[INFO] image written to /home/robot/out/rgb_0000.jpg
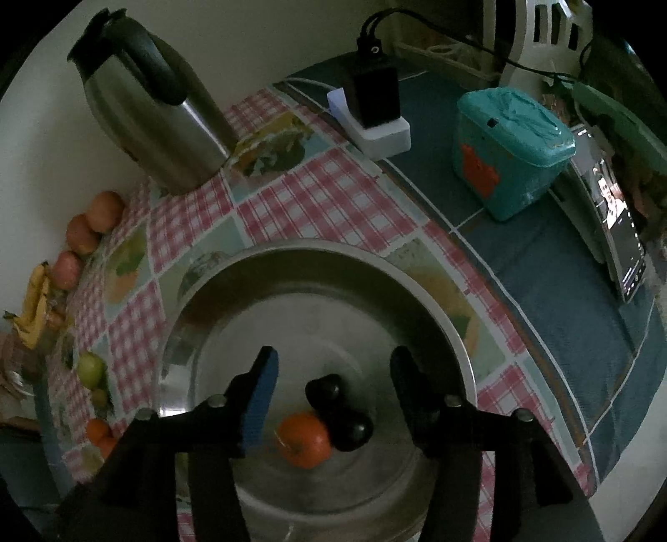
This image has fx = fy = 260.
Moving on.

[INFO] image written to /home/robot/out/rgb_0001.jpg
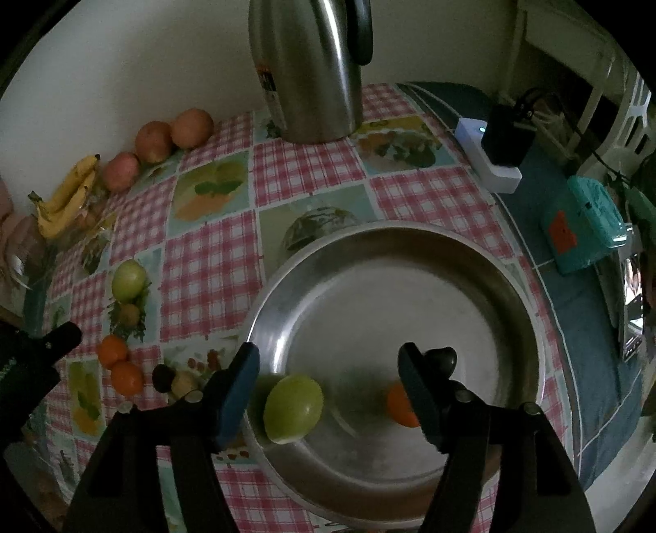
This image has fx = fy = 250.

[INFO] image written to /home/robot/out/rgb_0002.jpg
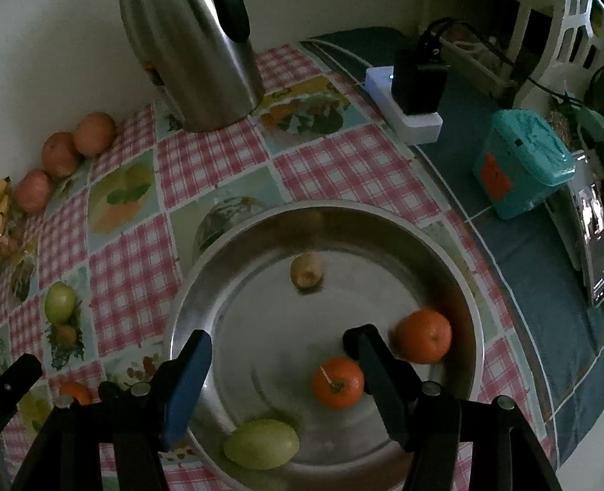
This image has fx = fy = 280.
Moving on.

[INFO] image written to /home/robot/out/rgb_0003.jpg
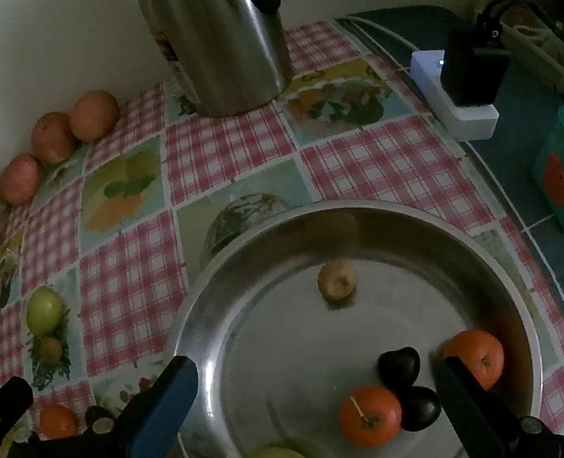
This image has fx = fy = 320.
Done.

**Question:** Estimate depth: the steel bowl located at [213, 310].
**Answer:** 8.0 inches

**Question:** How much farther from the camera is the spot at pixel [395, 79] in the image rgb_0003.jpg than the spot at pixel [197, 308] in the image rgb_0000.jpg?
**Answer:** 4.6 inches

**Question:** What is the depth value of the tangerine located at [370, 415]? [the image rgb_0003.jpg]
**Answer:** 5.5 inches

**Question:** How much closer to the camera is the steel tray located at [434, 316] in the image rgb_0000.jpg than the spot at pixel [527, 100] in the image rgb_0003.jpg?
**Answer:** 5.0 inches

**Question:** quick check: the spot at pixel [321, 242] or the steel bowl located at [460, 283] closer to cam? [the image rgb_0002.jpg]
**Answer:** the steel bowl located at [460, 283]

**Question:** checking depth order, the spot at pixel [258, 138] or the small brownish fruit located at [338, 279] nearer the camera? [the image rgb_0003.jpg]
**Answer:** the small brownish fruit located at [338, 279]

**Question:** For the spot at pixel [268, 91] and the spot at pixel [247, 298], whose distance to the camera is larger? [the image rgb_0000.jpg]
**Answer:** the spot at pixel [268, 91]

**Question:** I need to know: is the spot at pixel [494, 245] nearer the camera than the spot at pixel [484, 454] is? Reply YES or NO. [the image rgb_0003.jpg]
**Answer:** NO

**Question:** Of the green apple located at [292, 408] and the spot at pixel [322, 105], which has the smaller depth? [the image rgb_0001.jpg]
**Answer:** the green apple located at [292, 408]

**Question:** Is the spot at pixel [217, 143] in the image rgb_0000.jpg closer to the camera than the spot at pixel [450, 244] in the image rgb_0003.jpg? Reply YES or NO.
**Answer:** NO

